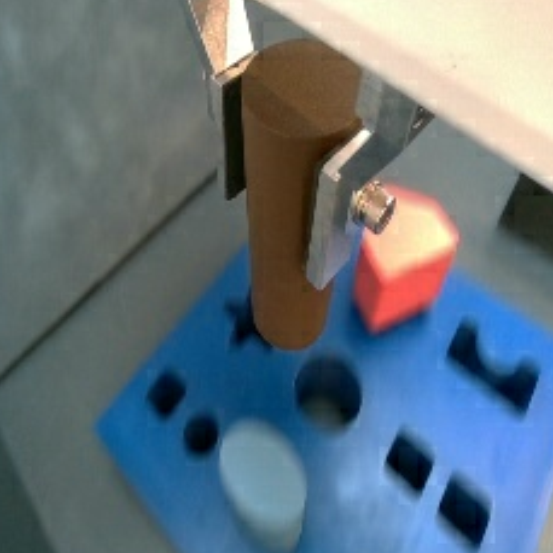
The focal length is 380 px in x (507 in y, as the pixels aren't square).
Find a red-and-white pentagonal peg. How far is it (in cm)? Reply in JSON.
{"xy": [406, 262], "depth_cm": 22.2}
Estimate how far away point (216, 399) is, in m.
0.245
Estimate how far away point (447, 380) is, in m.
0.240
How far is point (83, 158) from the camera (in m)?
0.347
